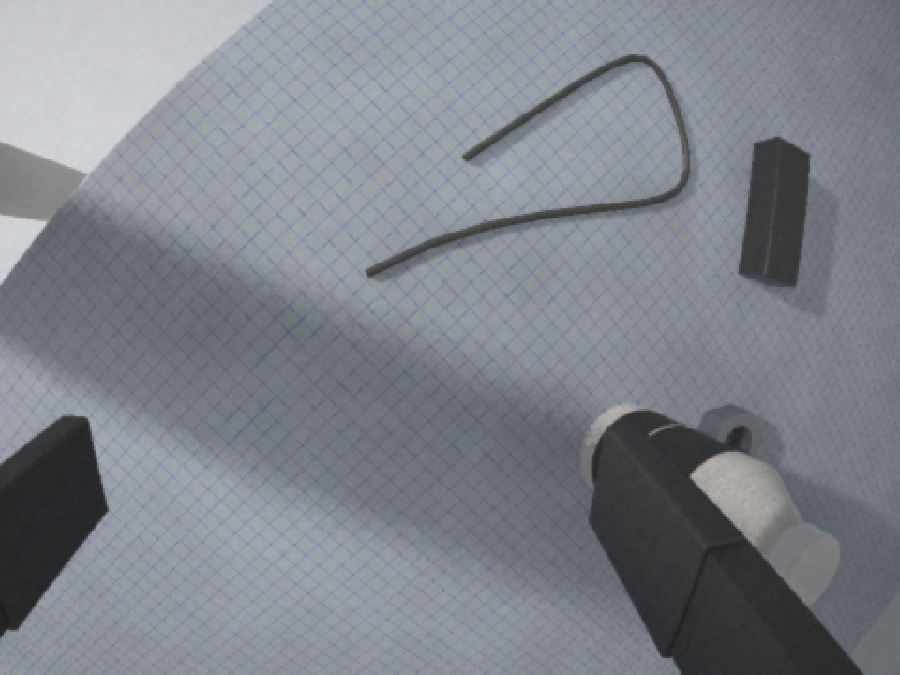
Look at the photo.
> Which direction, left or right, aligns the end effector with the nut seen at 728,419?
right
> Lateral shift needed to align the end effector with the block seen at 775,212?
23.2 centimetres to the right
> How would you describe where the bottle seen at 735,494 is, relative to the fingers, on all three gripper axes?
14.1 centimetres to the right, 4.8 centimetres down, 5.7 centimetres forward
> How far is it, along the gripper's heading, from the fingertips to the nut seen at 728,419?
15.7 centimetres
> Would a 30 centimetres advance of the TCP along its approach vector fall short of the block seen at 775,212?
no
